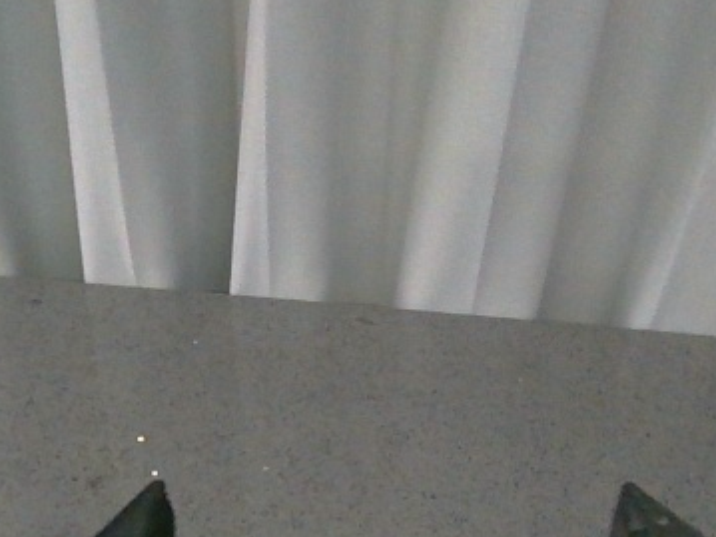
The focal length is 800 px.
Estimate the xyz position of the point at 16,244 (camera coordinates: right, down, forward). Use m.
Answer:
(-0.312, -0.022, 0.713)

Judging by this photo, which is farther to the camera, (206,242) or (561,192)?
(206,242)

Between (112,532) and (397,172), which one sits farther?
(397,172)

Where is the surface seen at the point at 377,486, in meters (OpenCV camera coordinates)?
(0.012, 0.136, 0.490)

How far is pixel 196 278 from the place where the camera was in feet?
2.387

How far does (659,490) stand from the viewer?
1.661 feet

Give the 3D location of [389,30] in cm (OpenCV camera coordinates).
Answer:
(2.3, -17.7, 62.0)

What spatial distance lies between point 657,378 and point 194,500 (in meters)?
0.374

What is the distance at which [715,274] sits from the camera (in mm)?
660

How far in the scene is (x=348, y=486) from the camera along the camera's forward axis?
0.487 metres

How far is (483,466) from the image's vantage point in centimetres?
51.4

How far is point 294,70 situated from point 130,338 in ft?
0.798

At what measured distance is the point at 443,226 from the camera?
661 mm

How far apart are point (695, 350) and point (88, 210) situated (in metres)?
0.520

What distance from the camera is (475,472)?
509mm

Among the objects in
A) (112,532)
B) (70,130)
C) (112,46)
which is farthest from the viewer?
(70,130)

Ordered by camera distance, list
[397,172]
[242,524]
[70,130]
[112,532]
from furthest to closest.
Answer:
[397,172]
[70,130]
[242,524]
[112,532]

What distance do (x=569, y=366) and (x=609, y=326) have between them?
9.4 centimetres

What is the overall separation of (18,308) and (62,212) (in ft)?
0.314

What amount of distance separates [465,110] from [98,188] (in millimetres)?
298

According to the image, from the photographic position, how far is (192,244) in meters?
0.710

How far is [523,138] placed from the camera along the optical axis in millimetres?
619
